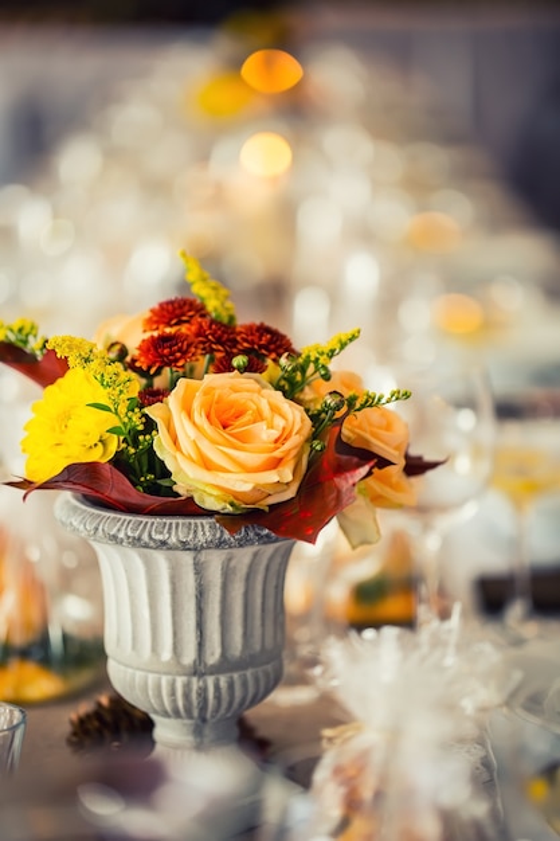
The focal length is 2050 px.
**Question:** If I'm looking through this camera, how far away is the pine cone at (110, 727)? Report lengths in mm.
**Answer:** ~1035 millimeters

**Question:** If I'm looking through this camera, how far away is the carved vase rim? Report lengths in mm.
**Answer:** ~926 millimeters

**Question:** If I'm looking through this camera, how far away is the wine glass at (459, 454)? Report lengths in mm.
**Answer:** ~1179 millimeters

**Question:** If I'm looking through this camera, how far away is the surface at (81, 482)? Report lengths in mm.
**Answer:** ~923 millimeters

